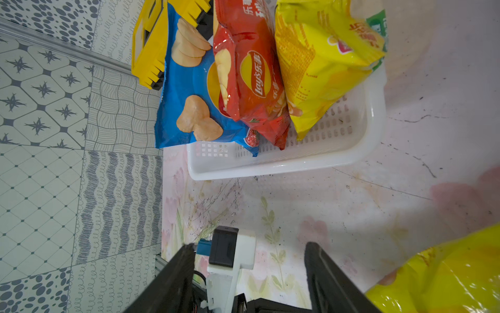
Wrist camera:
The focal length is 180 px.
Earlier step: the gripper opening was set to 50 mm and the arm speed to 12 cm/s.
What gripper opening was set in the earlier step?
The gripper opening was set to 50 mm.
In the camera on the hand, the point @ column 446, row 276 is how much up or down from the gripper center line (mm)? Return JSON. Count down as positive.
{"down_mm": 62}
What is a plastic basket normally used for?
It is normally used for holding and organizing small items.
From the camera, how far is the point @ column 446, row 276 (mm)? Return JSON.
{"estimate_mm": 144}
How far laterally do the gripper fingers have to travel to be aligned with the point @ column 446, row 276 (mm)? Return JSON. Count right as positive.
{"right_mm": 164}
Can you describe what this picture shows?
Colorful snack packets sit in and around a white basket on a floral surface, with dark gripper fingers at the bottom edge and patterned tiles on the left.
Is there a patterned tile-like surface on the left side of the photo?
Yes, there is.
